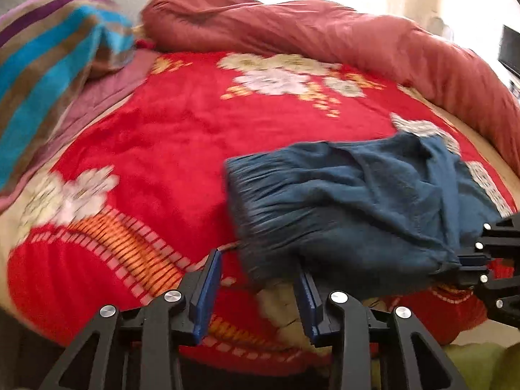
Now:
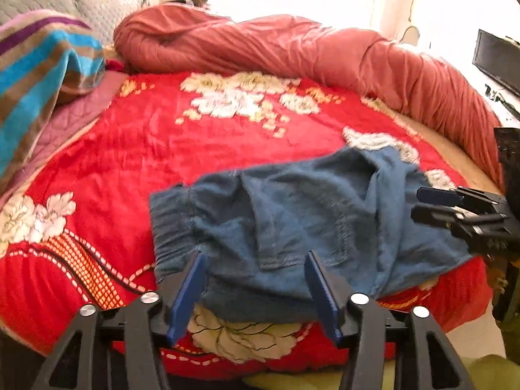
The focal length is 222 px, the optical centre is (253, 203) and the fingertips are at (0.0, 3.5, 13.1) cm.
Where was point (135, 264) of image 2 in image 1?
[199, 244]
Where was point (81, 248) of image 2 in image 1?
[124, 228]
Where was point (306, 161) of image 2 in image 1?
[367, 142]
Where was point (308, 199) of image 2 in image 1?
[380, 180]
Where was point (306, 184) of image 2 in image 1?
[376, 165]
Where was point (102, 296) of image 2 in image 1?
[150, 280]
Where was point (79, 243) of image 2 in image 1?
[123, 223]
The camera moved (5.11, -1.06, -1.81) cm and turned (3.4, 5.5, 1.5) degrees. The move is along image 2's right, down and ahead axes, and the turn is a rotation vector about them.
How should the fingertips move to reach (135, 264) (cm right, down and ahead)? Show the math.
In image 1: (199, 244)
Lens distortion: too large to triangulate
Depth by eye ~ 17.0 cm
Right of the camera ~ -10.4 cm
Down from the camera ~ 5.3 cm
From the fingertips = (right, down, depth) - fingertips = (-10.4, 5.3, 17.0) - (0.0, 3.5, 13.1) = (-10.4, 1.8, 3.9) cm
If I closed now, would that point be between the fingertips? no
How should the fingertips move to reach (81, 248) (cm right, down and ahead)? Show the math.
In image 1: (124, 228)
Lens distortion: too large to triangulate
Depth by eye ~ 17.0 cm
Right of the camera ~ -17.4 cm
Down from the camera ~ 4.5 cm
From the fingertips = (right, down, depth) - fingertips = (-17.4, 4.5, 17.0) - (0.0, 3.5, 13.1) = (-17.4, 1.0, 3.9) cm
If I closed now, would that point be between the fingertips? no
